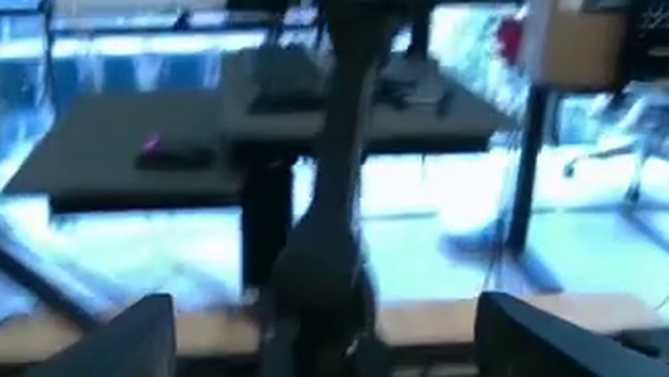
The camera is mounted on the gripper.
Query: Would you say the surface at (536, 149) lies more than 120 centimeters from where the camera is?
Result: yes
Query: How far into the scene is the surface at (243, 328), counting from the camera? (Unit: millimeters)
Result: 735 millimeters
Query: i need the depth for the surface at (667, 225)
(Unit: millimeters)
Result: 3121 millimeters
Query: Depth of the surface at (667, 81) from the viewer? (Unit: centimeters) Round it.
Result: 225 centimeters
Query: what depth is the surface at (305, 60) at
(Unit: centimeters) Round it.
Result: 122 centimeters
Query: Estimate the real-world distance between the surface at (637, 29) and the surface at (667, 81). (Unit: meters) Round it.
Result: 0.21 meters
